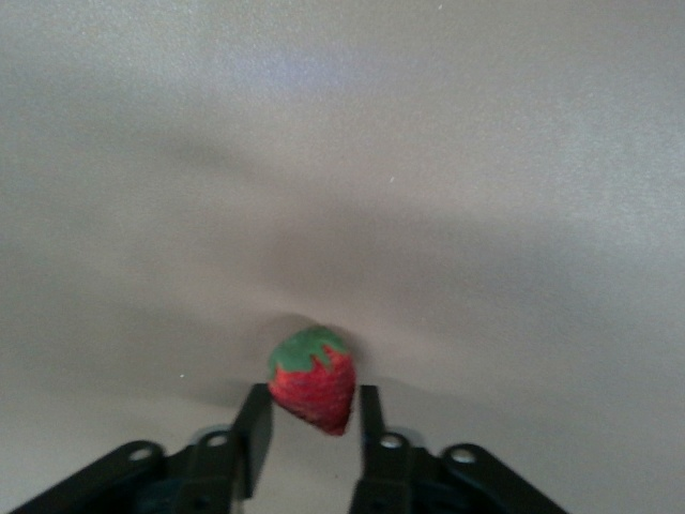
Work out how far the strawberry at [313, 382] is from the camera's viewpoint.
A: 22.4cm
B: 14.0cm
B
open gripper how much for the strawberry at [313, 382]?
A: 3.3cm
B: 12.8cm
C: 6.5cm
A
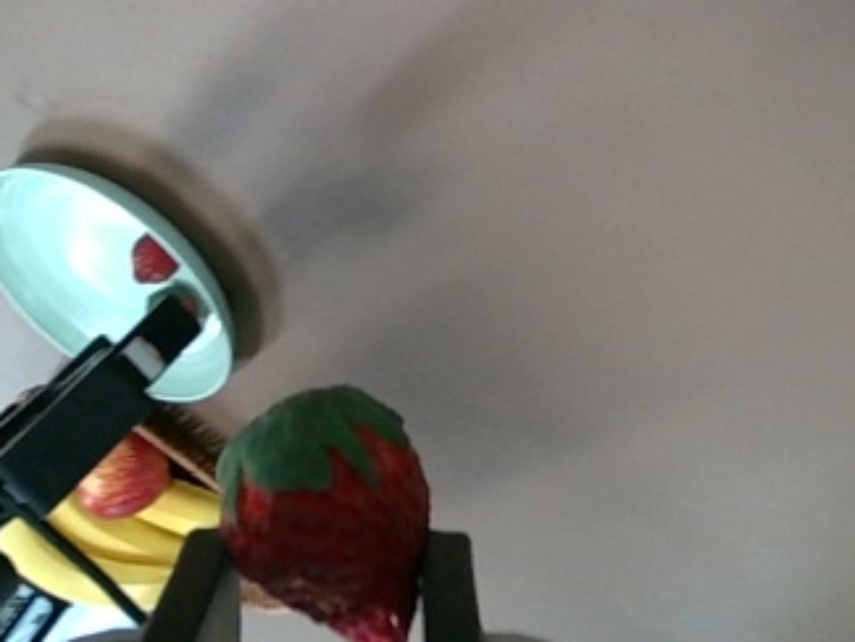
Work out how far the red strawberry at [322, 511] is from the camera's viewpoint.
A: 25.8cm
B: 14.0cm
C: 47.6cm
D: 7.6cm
B
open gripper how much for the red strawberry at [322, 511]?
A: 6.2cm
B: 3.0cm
B
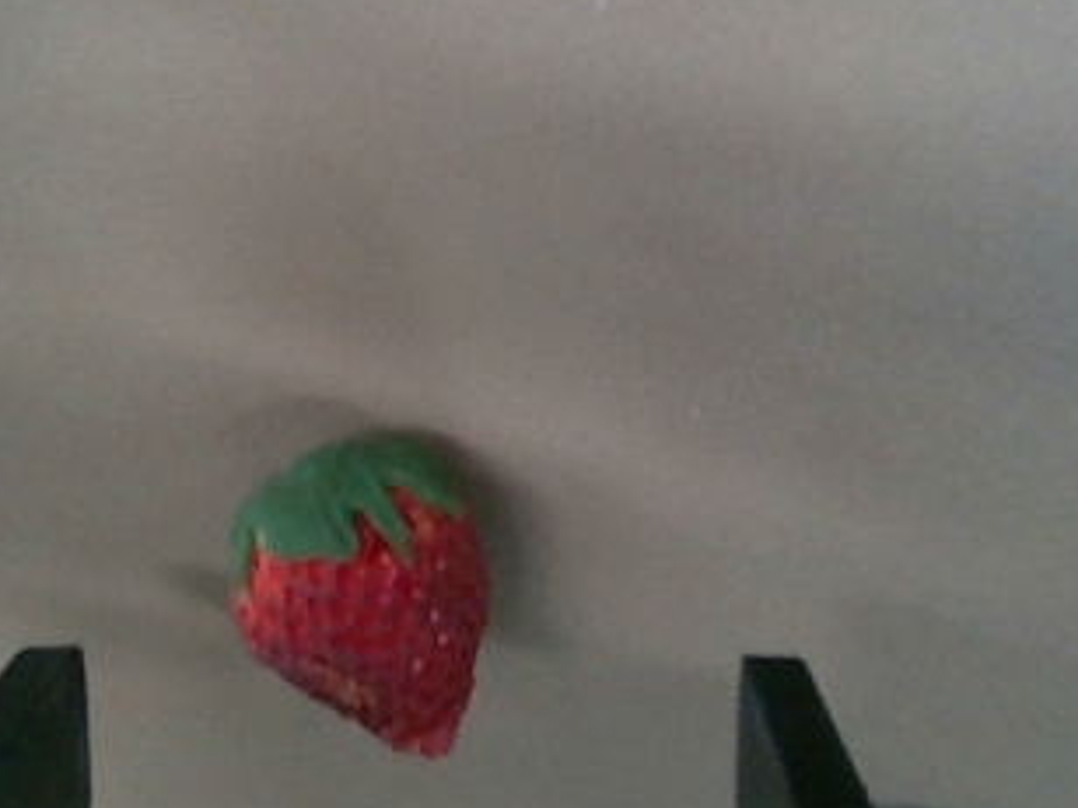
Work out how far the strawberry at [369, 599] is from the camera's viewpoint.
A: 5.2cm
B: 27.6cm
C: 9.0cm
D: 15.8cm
D
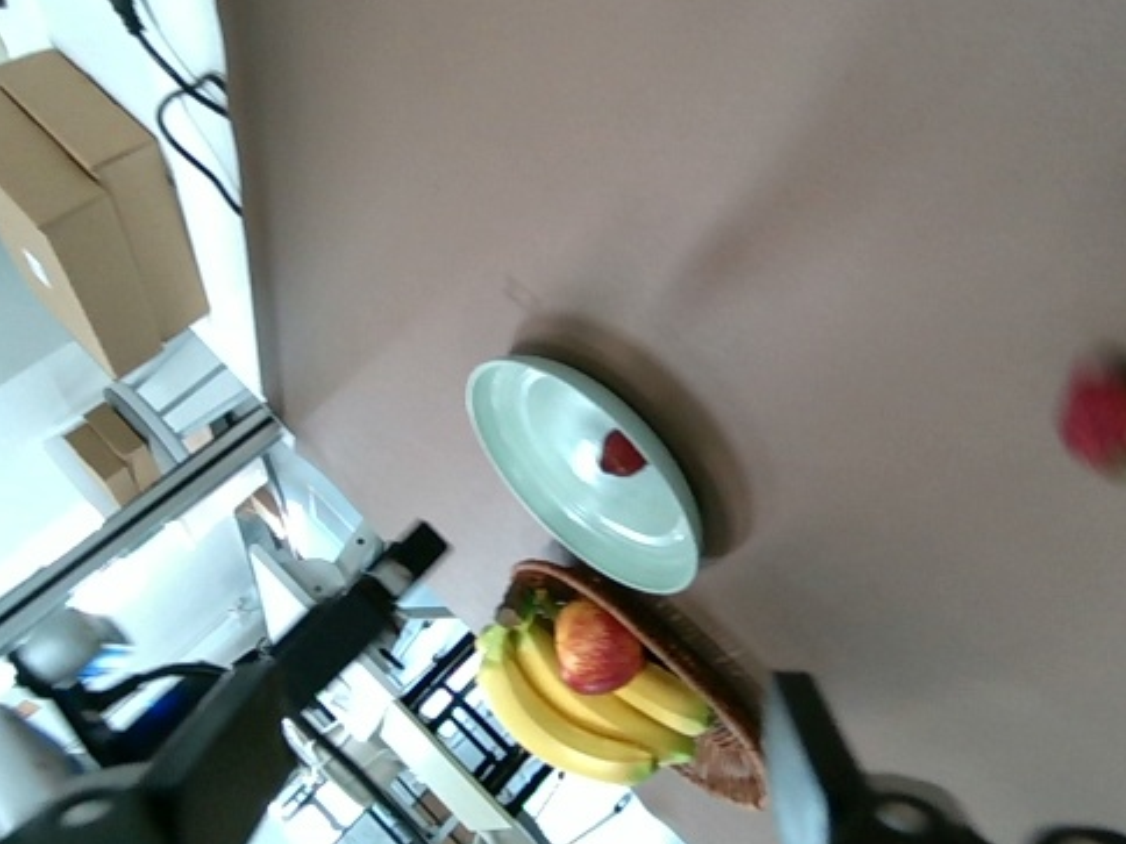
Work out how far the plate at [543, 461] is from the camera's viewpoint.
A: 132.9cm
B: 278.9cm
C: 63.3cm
C
